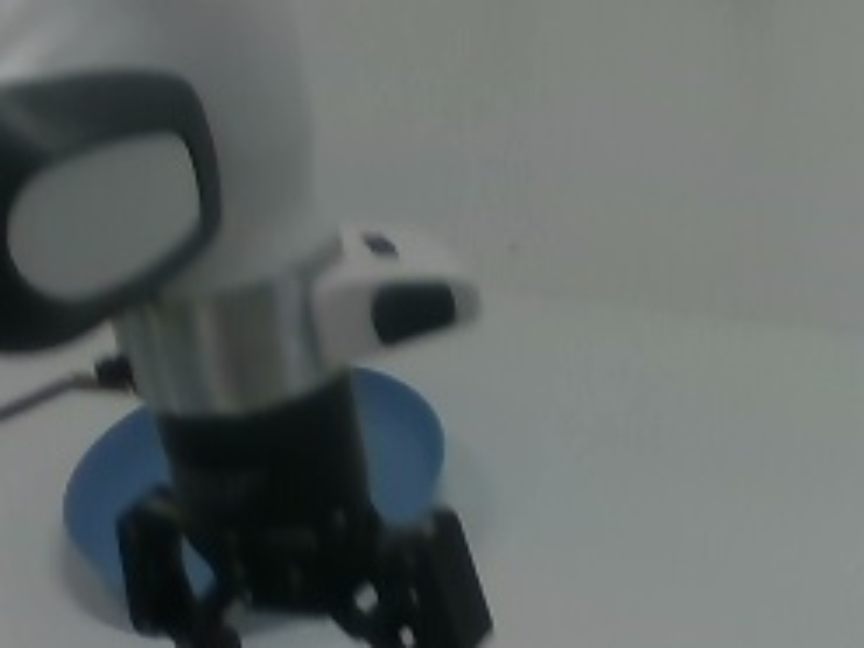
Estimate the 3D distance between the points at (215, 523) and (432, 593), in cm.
8.3
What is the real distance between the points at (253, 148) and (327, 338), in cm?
7.6
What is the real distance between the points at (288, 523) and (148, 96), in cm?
18.0
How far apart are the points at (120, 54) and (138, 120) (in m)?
0.026
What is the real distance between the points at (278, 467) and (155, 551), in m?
0.097
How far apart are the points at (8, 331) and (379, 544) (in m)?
0.193
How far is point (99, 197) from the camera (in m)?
0.647
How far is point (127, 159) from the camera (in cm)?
65.0
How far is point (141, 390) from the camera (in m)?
0.751
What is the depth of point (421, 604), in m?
0.787
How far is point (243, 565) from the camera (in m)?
0.804
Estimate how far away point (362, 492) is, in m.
0.790
